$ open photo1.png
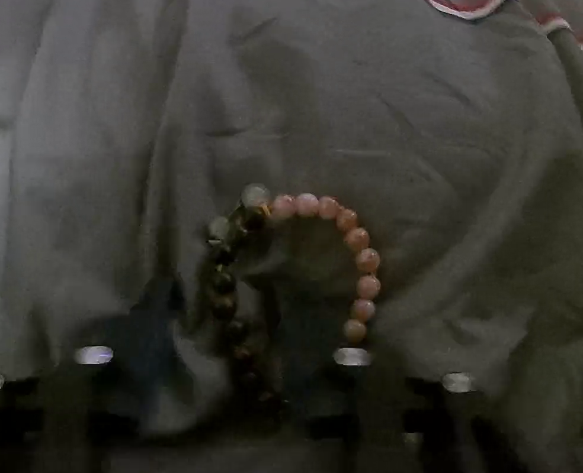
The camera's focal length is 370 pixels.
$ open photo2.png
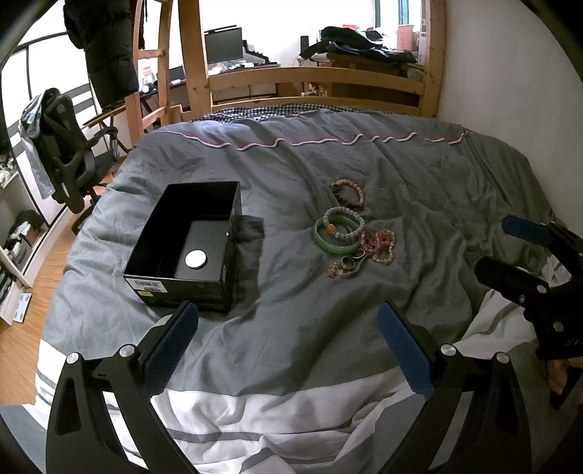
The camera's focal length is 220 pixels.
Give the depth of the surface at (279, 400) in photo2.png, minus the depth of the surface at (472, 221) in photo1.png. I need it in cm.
4.3 cm.
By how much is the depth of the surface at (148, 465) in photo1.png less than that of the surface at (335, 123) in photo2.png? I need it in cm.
48.8 cm.
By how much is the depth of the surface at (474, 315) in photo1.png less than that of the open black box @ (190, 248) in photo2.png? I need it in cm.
19.8 cm.
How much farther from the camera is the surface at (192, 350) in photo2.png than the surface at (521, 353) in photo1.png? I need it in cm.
9.4 cm.
